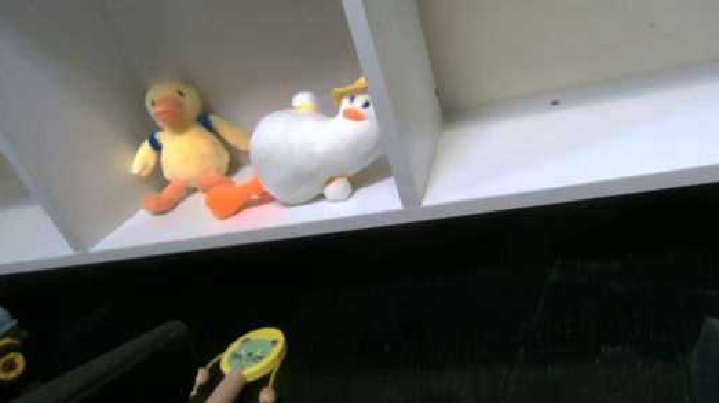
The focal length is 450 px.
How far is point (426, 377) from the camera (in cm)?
29.8
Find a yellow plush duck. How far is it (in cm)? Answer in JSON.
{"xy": [186, 143], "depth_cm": 45.0}
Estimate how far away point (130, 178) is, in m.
0.463
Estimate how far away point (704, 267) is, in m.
0.320
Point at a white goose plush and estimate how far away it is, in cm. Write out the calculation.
Pixel: (311, 146)
Edge pixels: (280, 112), (301, 203)
Size in the image = sqrt((301 - 280)^2 + (203 - 112)^2) = 93 px
True size ≈ 7.5 cm
Depth = focal length * true size / size in the image = 450 * 7.5 / 93 = 36.3 cm
